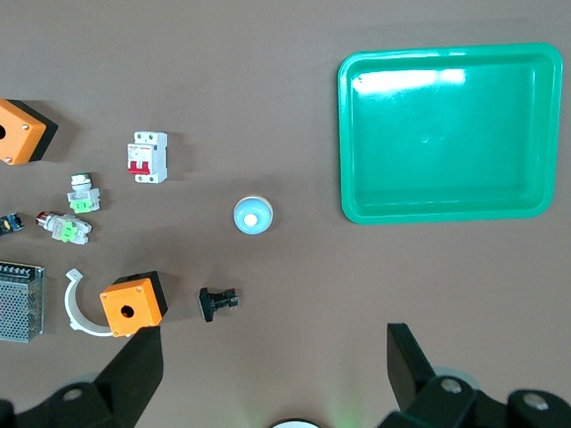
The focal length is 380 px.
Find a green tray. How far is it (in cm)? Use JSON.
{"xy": [449, 128], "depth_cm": 60.7}
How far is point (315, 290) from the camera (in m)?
0.665
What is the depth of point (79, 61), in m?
0.601
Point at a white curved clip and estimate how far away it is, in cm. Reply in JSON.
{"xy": [78, 323], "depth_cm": 66.6}
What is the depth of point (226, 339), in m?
0.686
